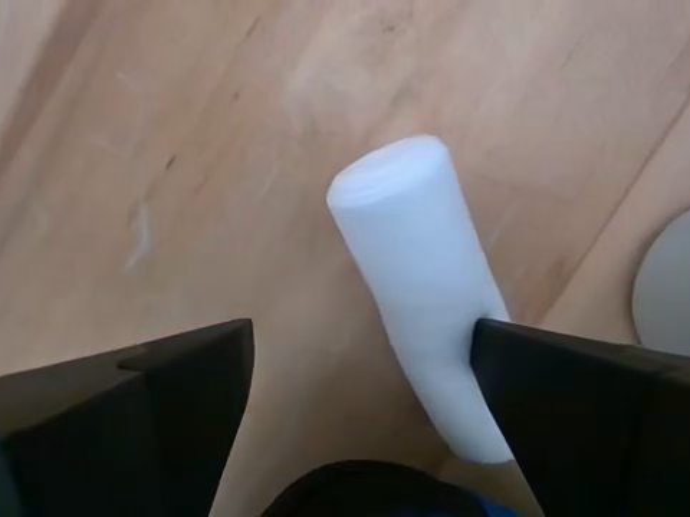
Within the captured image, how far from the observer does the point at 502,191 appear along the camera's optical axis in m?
0.12

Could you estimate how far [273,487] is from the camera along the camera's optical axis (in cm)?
12.6

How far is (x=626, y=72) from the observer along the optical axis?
122mm

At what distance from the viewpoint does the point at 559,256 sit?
0.13 meters

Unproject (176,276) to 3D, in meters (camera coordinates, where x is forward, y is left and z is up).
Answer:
(0.107, 0.040, -0.004)

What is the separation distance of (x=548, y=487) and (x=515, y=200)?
0.07m

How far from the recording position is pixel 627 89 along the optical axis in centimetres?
12.3

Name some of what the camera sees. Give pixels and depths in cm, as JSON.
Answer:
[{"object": "white cylindrical plastic tube", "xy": [421, 289], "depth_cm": 10.1}]

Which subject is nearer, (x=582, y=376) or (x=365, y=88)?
(x=582, y=376)

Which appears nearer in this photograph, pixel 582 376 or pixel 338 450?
pixel 582 376

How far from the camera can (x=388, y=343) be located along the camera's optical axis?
124 mm

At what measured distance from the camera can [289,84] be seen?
0.10 metres

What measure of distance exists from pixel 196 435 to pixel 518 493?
0.12 meters

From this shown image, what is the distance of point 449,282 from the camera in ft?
0.34

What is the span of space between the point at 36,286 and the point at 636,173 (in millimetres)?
152

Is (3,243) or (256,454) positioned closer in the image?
(3,243)

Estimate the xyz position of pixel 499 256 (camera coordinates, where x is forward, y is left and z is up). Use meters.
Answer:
(0.126, -0.041, 0.001)

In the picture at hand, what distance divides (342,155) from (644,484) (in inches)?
3.24
